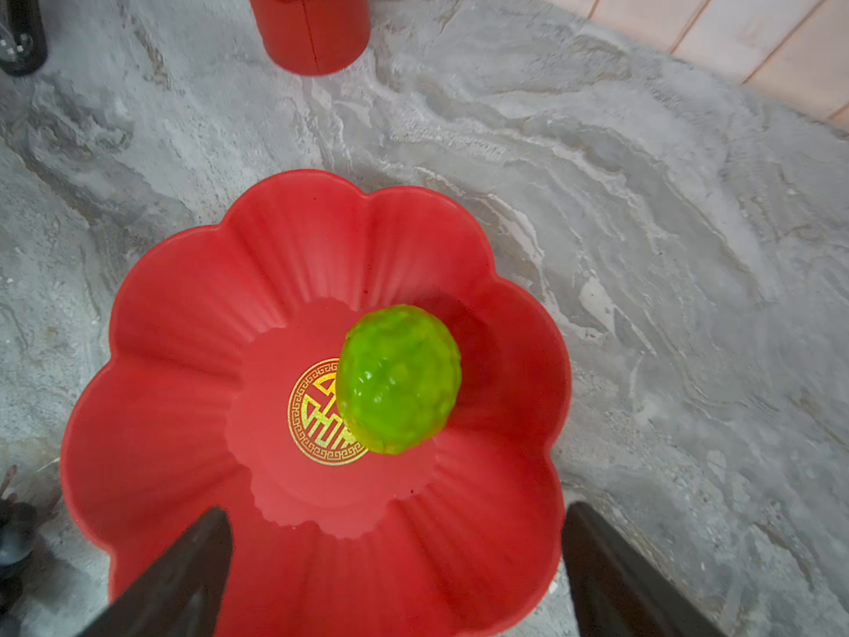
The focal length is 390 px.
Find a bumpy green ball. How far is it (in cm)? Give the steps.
Position in the image: (399, 378)
Endpoints: (378, 452), (417, 307)
Size in pixels = √((417 − 378)² + (452 − 307)²) = 150 px
Real size ≈ 7.1 cm
Distance = focal length × real size ÷ size in pixels = 390 × 7.1 ÷ 150 = 18.5 cm
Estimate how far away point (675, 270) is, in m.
0.27
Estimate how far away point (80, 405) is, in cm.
19.9
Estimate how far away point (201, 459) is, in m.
0.23
